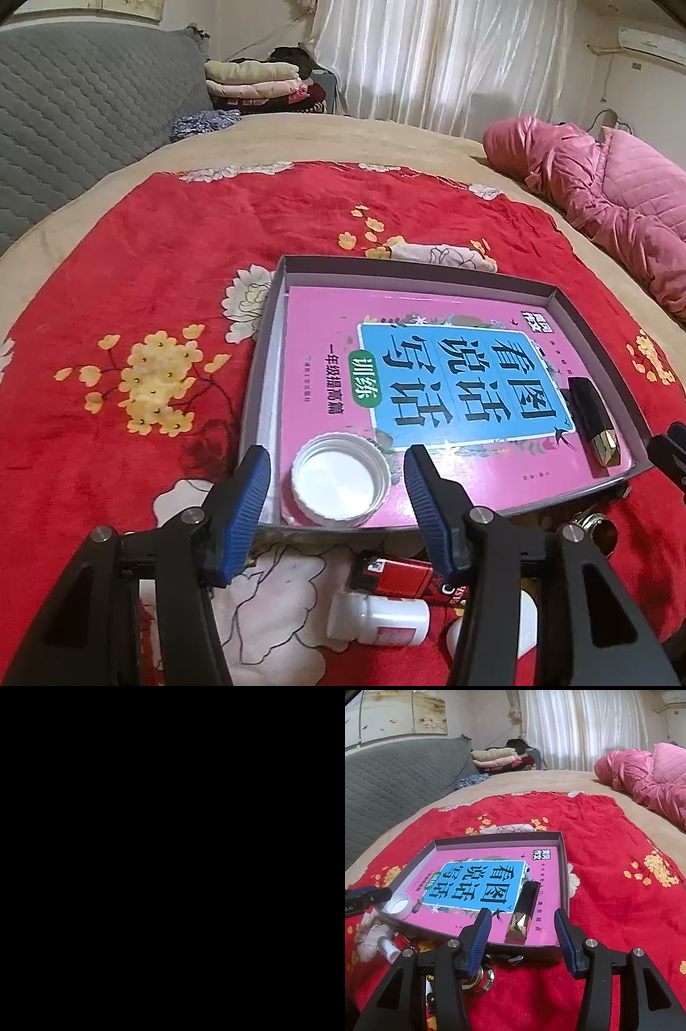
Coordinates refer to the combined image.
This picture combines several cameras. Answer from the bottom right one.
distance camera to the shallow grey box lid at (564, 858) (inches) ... 9.3
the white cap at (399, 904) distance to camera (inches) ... 8.7
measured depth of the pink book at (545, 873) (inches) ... 9.8
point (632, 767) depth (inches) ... 21.5
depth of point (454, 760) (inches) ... 50.1
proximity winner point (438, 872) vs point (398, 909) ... point (398, 909)
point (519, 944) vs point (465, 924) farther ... point (465, 924)
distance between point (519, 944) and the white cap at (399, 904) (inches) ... 8.6
